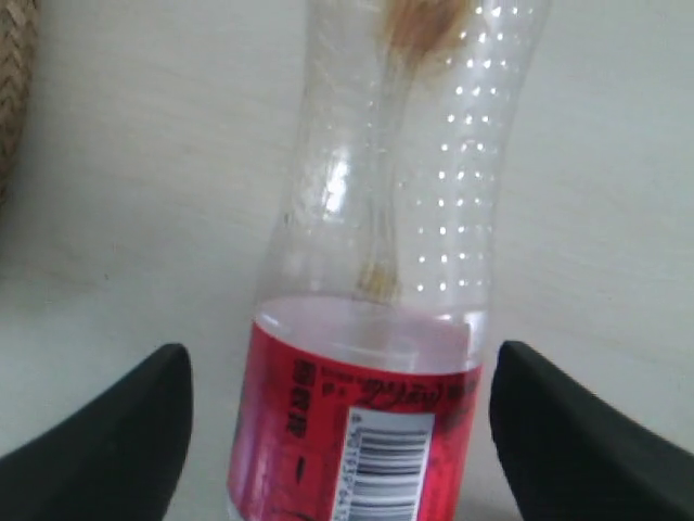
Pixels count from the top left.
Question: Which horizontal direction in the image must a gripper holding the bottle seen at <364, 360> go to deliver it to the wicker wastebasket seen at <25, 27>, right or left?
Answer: left

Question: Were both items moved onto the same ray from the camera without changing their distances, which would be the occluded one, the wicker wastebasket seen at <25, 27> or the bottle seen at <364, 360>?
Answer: the wicker wastebasket

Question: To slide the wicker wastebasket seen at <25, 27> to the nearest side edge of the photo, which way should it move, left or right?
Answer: left

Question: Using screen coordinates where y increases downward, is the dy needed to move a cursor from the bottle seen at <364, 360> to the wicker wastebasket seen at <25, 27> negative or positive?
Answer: negative

